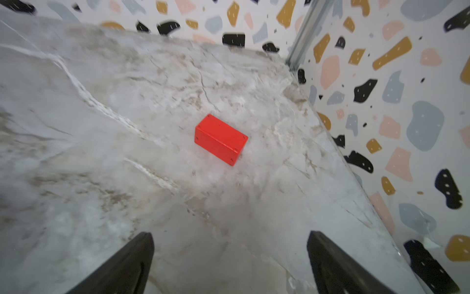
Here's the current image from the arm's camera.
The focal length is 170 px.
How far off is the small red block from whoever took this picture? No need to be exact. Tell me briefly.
7 inches.
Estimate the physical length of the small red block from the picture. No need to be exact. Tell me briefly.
My estimate is 2 inches.
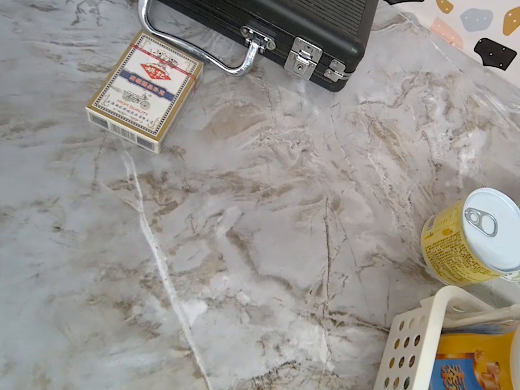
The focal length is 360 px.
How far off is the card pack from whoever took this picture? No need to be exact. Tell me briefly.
12 inches.
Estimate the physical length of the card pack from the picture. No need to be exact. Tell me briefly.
My estimate is 4 inches.
